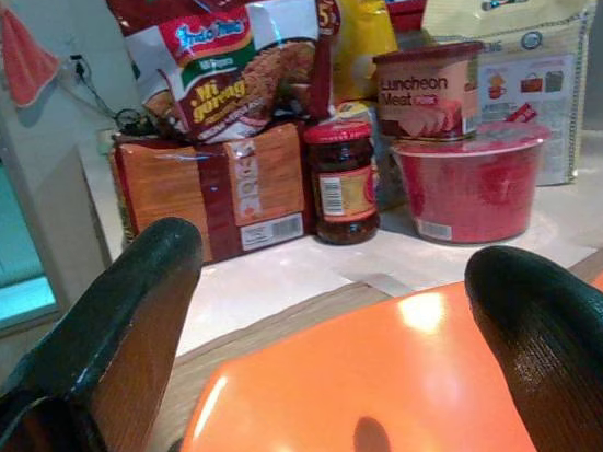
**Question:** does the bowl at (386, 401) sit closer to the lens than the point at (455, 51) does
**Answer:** Yes

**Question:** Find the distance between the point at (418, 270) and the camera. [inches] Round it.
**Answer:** 14 inches

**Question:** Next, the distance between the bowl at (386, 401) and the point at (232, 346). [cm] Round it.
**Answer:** 13 centimetres

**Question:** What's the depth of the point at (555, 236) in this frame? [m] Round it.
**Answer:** 0.37 metres

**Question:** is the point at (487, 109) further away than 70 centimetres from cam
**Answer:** No

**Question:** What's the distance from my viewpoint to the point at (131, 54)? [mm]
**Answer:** 363 millimetres

